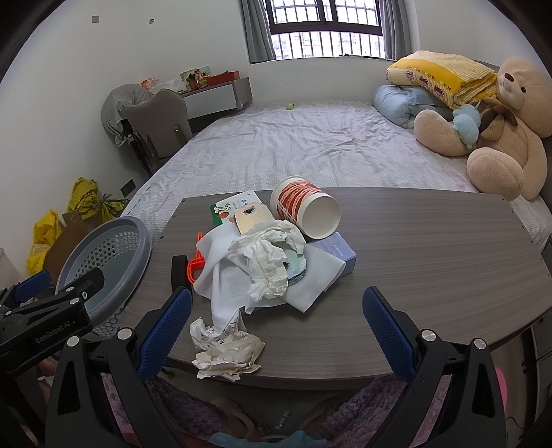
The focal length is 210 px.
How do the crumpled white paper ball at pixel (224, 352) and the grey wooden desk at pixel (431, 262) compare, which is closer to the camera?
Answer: crumpled white paper ball
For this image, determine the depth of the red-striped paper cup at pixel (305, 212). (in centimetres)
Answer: 22.7
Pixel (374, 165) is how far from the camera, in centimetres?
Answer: 60.4
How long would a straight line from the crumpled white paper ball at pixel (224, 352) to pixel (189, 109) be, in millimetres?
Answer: 1583
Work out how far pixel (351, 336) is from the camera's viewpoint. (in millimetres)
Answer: 192
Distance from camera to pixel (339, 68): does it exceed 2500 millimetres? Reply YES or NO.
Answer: NO.
